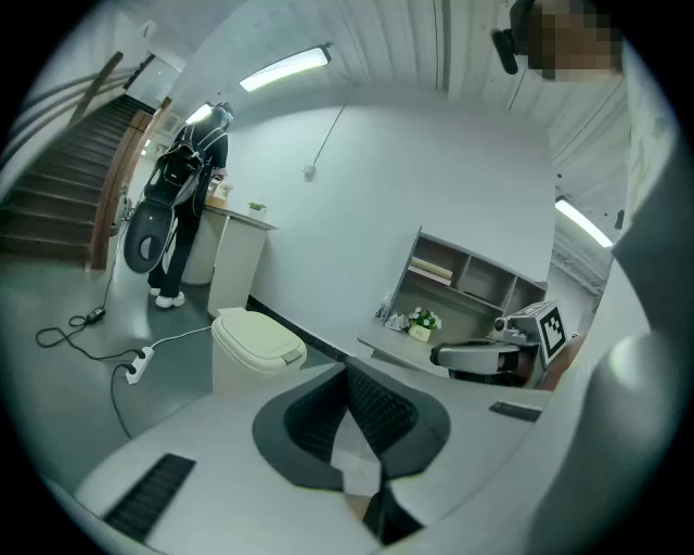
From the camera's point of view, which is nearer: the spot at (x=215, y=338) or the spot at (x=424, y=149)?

The spot at (x=215, y=338)

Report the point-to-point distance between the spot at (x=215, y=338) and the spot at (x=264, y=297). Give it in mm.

About 1139 mm

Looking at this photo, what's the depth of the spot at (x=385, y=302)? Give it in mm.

About 1058 mm

